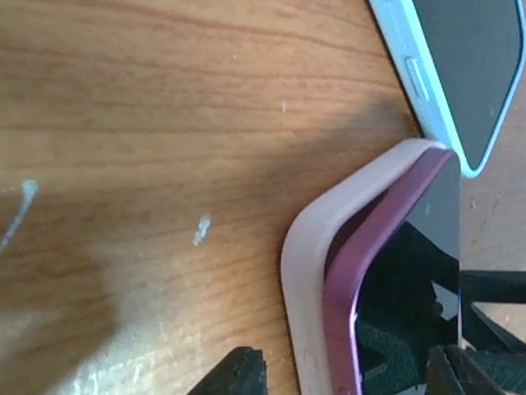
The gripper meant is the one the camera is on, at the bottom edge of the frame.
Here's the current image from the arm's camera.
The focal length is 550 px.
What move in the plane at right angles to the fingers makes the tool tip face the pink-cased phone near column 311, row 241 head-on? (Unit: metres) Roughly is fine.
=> left 0.01 m; up 0.01 m
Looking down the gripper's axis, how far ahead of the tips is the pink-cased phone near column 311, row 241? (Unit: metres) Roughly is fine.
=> approx. 0.03 m
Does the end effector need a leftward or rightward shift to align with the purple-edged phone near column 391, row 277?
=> right
